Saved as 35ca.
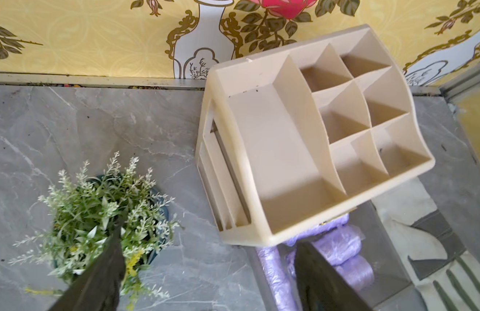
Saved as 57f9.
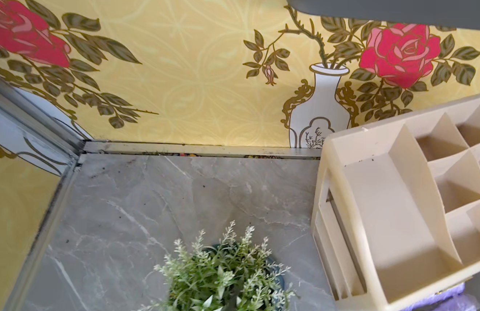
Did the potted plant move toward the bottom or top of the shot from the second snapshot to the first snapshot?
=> top
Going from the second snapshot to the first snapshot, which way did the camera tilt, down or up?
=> down
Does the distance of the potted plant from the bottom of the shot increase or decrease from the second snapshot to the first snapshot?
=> increase
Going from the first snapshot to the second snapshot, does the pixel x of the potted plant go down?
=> no
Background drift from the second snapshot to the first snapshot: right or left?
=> left
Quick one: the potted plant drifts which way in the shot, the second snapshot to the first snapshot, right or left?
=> left
